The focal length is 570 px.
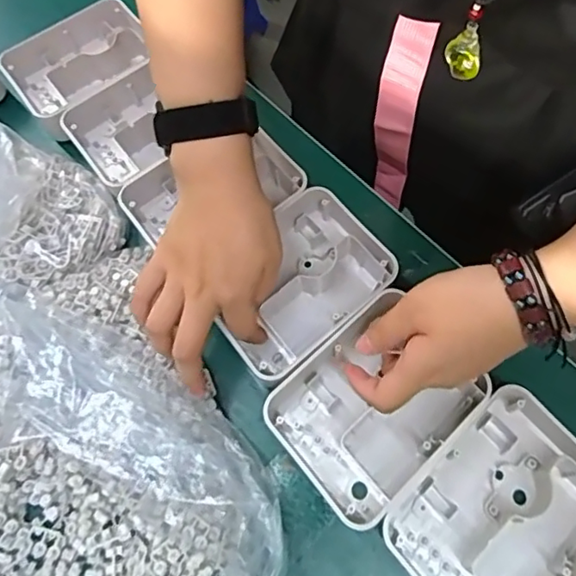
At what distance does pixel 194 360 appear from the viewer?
378 mm

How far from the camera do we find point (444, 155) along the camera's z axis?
1.398ft

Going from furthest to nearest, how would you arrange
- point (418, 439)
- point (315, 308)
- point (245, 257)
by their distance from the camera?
point (315, 308) > point (418, 439) > point (245, 257)

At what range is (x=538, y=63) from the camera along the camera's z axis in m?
0.255

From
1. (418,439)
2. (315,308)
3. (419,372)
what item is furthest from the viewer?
(315,308)

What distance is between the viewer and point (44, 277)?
44.0 cm

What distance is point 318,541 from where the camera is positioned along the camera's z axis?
0.405m

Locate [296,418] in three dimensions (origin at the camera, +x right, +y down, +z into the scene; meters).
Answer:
(0.008, 0.085, 0.424)

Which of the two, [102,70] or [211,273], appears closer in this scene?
[211,273]

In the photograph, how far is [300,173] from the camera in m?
0.449

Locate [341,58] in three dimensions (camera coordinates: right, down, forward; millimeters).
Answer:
(45, -191, 441)

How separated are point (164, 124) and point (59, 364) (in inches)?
6.25

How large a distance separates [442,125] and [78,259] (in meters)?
0.290

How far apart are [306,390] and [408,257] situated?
13.4 centimetres

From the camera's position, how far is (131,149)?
19.57 inches

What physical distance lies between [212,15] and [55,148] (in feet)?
0.859

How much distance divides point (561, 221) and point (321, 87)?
257mm

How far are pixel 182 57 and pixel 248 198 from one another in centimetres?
9.7

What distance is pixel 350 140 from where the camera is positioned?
1.671 ft

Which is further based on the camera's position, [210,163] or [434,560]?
[434,560]

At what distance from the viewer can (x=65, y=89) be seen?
51.1 centimetres

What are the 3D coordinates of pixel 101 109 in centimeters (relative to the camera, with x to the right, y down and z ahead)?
(-16.5, -16.2, 49.8)

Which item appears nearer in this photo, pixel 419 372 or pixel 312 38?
pixel 419 372
